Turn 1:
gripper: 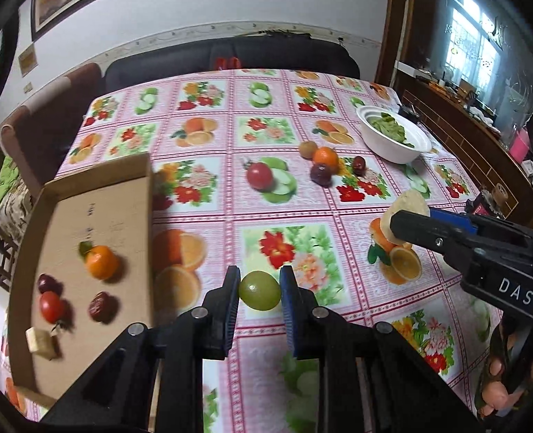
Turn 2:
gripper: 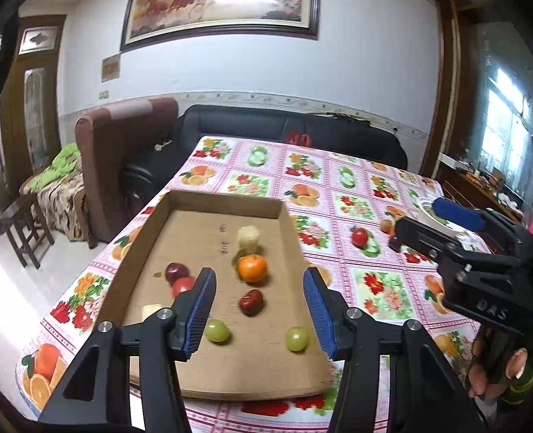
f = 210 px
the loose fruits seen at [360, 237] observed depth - 33.1 centimeters
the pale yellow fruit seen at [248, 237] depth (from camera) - 27.4 centimeters
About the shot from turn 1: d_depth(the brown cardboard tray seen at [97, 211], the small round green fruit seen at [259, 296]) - 10.4 centimeters
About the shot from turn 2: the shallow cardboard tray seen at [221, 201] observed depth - 35.7 centimeters
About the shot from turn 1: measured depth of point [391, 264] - 20.2 centimeters
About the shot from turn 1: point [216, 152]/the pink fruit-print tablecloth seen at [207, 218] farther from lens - point [216, 152]
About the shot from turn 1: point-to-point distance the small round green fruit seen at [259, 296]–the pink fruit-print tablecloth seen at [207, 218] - 13.9 centimeters
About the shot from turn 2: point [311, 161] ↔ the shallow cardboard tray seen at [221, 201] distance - 31.0 centimeters
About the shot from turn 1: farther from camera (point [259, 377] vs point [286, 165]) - point [286, 165]
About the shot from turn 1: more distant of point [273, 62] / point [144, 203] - point [273, 62]
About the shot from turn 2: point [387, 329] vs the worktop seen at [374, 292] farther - the worktop seen at [374, 292]
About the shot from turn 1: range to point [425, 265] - 20.0 centimeters
